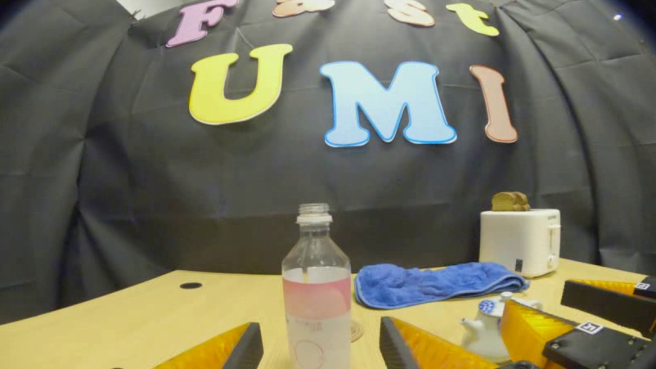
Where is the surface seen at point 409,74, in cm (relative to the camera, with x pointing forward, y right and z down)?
(73.6, 26.0, -39.8)

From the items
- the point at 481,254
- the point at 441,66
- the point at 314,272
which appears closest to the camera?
the point at 314,272

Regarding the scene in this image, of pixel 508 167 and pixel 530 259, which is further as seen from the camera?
pixel 508 167

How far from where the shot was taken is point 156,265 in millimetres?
651

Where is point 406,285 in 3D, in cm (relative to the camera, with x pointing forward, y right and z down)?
(48.6, 16.7, 23.1)

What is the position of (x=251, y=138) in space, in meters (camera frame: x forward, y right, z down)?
(0.690, -0.208, -0.147)

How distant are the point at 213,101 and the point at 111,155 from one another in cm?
41.5

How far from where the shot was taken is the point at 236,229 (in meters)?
0.664

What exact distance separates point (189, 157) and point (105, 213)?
0.382m

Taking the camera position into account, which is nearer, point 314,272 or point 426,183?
point 314,272

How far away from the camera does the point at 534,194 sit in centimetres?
72.4

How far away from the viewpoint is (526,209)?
1.785 ft

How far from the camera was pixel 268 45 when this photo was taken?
2.423 feet

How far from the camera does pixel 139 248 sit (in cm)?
63.6

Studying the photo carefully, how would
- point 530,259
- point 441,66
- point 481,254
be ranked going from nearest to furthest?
point 530,259, point 481,254, point 441,66

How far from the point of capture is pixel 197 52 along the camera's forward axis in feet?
2.397

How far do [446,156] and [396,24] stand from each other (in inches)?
23.48

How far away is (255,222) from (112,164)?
55.7cm

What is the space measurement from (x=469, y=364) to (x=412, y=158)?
67.3cm

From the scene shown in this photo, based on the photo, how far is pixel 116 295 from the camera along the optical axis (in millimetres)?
396

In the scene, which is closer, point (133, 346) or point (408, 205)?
point (133, 346)

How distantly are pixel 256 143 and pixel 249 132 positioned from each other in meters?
0.042

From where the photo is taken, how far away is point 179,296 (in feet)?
1.502
